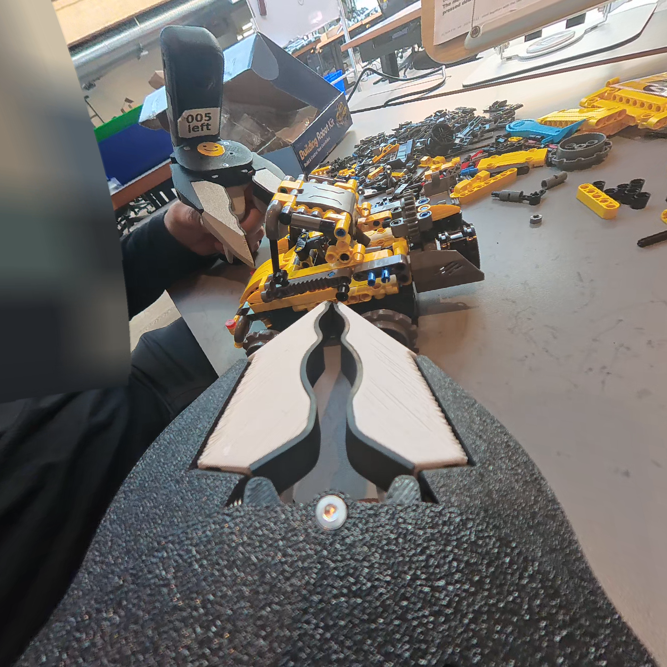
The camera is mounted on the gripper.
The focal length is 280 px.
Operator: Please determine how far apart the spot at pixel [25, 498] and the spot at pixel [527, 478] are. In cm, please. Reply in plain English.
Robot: The distance of the spot at pixel [25, 498] from the spot at pixel [527, 478] is about 32 centimetres.
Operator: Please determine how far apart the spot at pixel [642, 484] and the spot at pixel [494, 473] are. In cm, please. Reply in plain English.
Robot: The distance of the spot at pixel [642, 484] from the spot at pixel [494, 473] is about 9 centimetres.
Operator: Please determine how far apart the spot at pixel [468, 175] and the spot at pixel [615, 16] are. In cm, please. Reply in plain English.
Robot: The distance of the spot at pixel [468, 175] from the spot at pixel [615, 16] is about 46 centimetres.
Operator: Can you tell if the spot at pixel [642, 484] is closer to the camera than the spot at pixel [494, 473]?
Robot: nope
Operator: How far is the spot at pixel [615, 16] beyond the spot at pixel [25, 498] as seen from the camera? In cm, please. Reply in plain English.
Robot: Relative to the spot at pixel [25, 498], the spot at pixel [615, 16] is further back by 22 centimetres.
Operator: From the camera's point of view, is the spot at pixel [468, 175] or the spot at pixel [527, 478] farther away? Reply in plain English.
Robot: Looking at the spot at pixel [527, 478] and the spot at pixel [468, 175], the one further back is the spot at pixel [468, 175].
